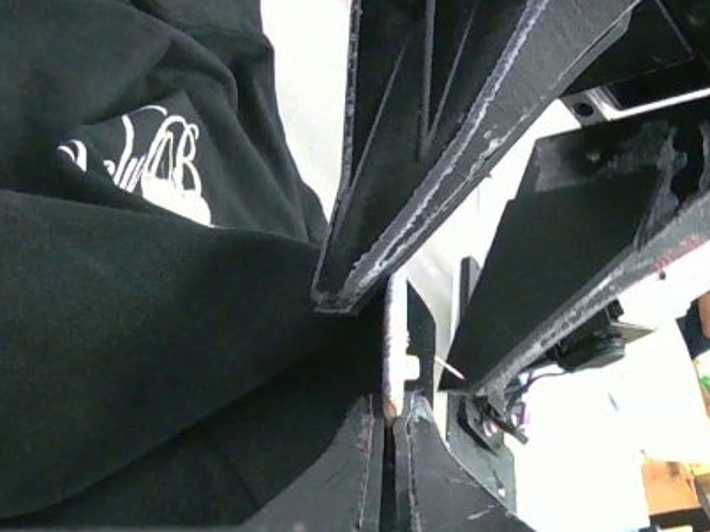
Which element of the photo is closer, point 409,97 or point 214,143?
point 409,97

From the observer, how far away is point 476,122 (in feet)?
0.409

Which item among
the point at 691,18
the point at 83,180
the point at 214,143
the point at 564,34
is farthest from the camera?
the point at 214,143

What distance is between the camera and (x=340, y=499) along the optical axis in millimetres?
87

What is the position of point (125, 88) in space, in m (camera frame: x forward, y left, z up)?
(0.315, 0.101, 0.078)

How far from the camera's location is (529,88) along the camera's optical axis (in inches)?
4.74

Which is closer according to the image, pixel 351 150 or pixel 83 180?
pixel 351 150

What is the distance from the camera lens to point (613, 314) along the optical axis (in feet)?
1.631

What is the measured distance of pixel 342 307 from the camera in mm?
142

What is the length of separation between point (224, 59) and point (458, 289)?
329 mm

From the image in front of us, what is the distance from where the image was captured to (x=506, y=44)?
125 millimetres

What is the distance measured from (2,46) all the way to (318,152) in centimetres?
25.0

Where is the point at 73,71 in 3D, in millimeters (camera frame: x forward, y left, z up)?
(292, 115, 79)

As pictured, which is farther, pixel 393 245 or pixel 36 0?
pixel 36 0

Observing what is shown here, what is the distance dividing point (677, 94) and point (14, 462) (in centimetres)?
19.2

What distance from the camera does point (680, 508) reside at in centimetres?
304.7

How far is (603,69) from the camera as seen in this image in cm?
16.3

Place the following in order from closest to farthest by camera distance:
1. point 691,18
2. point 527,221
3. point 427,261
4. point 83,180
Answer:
point 691,18
point 527,221
point 83,180
point 427,261

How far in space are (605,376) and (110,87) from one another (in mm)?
859

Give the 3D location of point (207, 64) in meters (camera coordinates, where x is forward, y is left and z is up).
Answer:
(0.374, 0.077, 0.105)

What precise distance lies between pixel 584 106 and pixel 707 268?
33.8 cm

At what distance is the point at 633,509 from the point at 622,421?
0.534ft

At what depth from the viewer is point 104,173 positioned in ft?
0.935
